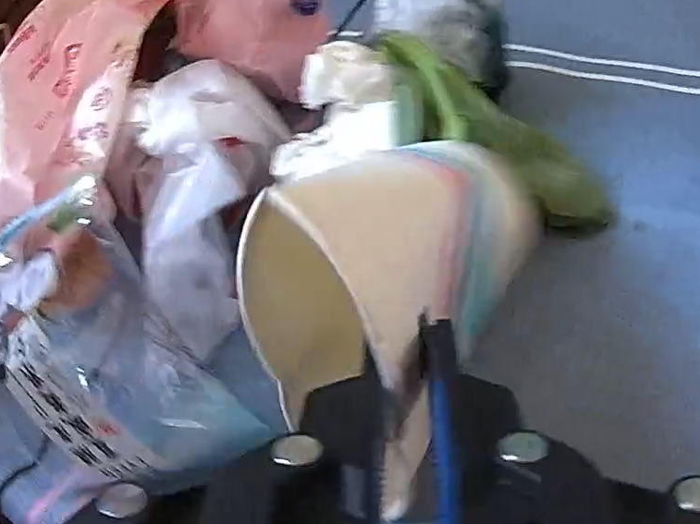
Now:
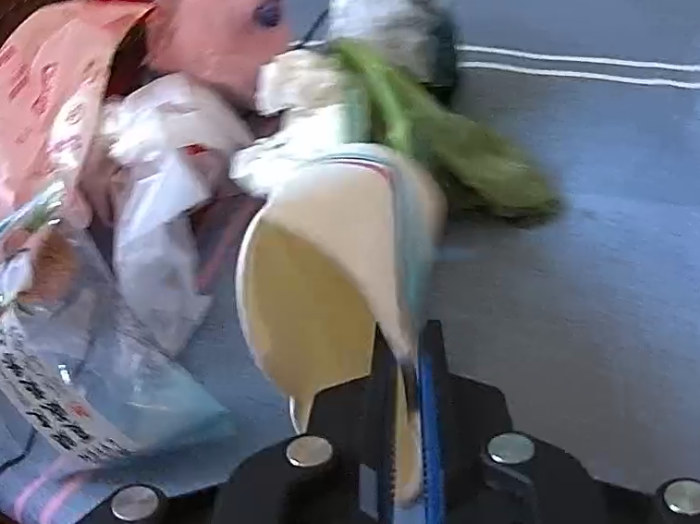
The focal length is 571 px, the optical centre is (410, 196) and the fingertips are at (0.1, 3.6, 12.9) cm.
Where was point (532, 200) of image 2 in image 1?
[585, 209]
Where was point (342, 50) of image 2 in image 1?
[390, 43]
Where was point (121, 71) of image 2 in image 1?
[148, 55]
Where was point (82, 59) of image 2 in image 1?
[109, 40]
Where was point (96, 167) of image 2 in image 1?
[123, 157]
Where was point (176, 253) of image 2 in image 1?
[210, 254]
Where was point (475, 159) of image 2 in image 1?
[529, 165]
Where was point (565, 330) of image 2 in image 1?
[617, 345]
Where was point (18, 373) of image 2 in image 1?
[38, 385]
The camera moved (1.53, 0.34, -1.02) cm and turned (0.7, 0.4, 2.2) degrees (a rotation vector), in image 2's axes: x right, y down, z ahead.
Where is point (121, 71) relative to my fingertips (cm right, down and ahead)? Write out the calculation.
Same point in image 1: (148, 55)
Lens distortion: too large to triangulate
Depth by eye ≈ 22.3 cm
Right of the camera ≈ -12.7 cm
Down from the camera ≈ -5.5 cm
Offset = (right, down, depth) - fingertips = (-12.7, -5.5, 22.3) - (0.1, 3.6, 12.9) = (-12.8, -9.1, 9.4) cm
Would the fingertips close on that exact spot? no
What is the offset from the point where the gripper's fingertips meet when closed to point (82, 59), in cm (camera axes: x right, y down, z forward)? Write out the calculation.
Same point in image 1: (109, 40)
Lens distortion: too large to triangulate
Depth by eye ≈ 20.0 cm
Right of the camera ≈ -13.3 cm
Down from the camera ≈ -5.6 cm
Offset = (right, down, depth) - fingertips = (-13.3, -5.6, 20.0) - (0.1, 3.6, 12.9) = (-13.4, -9.2, 7.1) cm
Would the fingertips close on that exact spot? no
